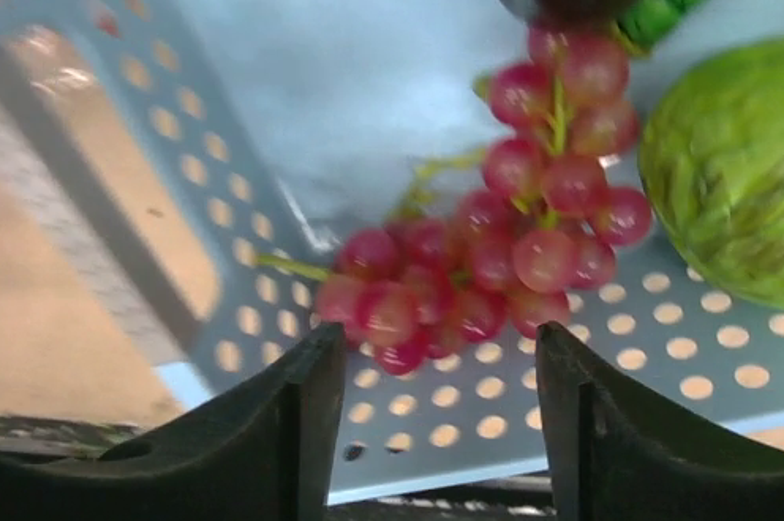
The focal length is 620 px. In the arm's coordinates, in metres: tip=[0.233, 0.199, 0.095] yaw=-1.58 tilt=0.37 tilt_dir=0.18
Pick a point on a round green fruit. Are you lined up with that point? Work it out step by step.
Round green fruit: at (783, 169)
Going straight down, the gripper lands at: (451, 249)
Gap right in the image ~ 0.075 m
Gap up in the image ~ 0.040 m
Image right, in the arm's axes = (cos(yaw), sin(yaw)) = (cos(-1.58), sin(-1.58)) = (-0.009, -1.000)
Image up, in the arm's axes = (-sin(yaw), cos(yaw)) = (1.000, -0.009)
Move = gap right * image right + gap up * image up = 0.075 * (-0.009, -1.000) + 0.040 * (1.000, -0.009) = (0.039, -0.075) m
New position = tip + move = (0.233, 0.199) + (0.039, -0.075) = (0.272, 0.124) m
Length of the move = sqrt(0.039**2 + (-0.075)**2) = 0.085 m
Lined up (within 0.02 m)? 0.085 >= 0.02, so no
